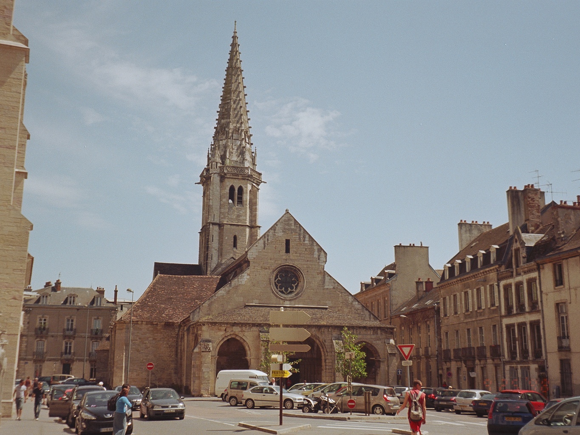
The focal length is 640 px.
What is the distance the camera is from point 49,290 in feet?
236

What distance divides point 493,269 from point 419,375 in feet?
44.5

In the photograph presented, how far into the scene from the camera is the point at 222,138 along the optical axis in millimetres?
64356

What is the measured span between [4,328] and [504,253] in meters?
26.6

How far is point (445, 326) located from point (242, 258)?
47.6ft

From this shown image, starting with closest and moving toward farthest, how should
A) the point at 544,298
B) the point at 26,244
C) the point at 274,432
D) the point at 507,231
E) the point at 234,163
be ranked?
the point at 274,432, the point at 26,244, the point at 544,298, the point at 507,231, the point at 234,163

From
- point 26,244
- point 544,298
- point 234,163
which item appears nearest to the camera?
point 26,244

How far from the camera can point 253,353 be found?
38327mm

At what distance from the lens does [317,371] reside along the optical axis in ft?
133

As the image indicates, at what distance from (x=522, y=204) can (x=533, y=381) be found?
10425 millimetres

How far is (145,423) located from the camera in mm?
20076

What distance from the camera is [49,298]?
231 feet

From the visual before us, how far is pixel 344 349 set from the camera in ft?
128

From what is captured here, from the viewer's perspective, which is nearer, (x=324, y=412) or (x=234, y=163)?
(x=324, y=412)

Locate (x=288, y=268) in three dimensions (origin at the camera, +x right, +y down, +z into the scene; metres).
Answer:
(-0.11, 3.46, 43.22)

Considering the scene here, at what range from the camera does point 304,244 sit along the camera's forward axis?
4381cm

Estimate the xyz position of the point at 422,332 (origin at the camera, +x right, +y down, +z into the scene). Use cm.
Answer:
(959, 829, 4610)

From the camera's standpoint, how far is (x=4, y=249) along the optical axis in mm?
20934

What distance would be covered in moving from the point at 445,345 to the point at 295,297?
10.3m

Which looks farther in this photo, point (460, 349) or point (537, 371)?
point (460, 349)

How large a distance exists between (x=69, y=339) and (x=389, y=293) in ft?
119

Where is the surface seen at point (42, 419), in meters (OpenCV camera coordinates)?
(-9.27, 7.55, 24.01)

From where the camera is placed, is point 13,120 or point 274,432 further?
point 13,120
